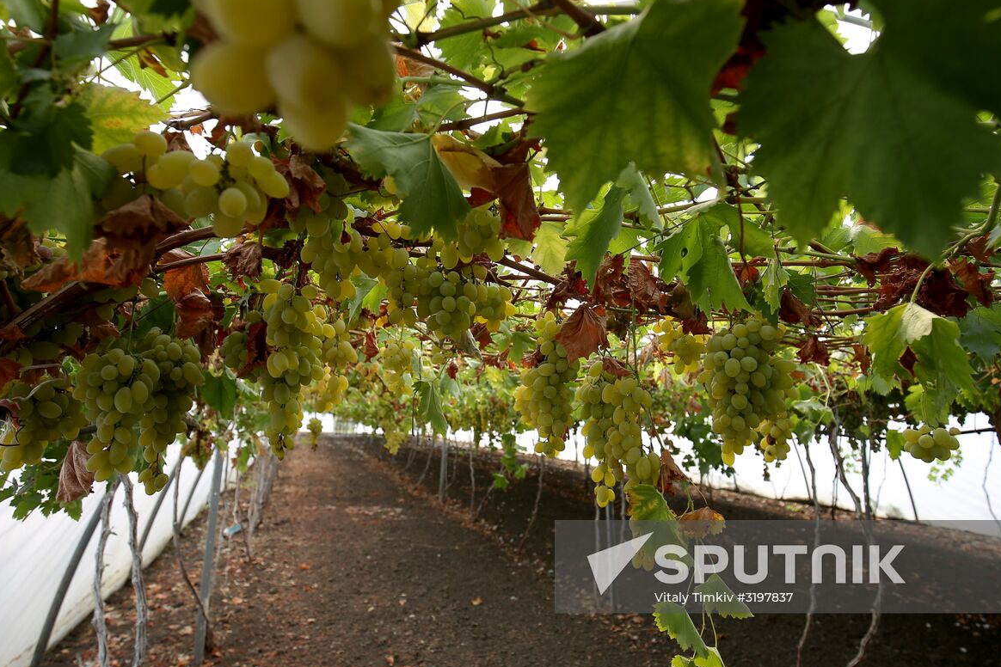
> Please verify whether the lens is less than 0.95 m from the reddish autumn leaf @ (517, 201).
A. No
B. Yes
B
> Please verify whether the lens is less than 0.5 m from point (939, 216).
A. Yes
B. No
A
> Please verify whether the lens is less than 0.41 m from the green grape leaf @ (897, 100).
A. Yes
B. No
A
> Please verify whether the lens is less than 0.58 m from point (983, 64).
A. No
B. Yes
B
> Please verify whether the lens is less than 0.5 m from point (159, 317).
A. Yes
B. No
B
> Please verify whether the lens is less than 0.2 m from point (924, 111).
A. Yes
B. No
B
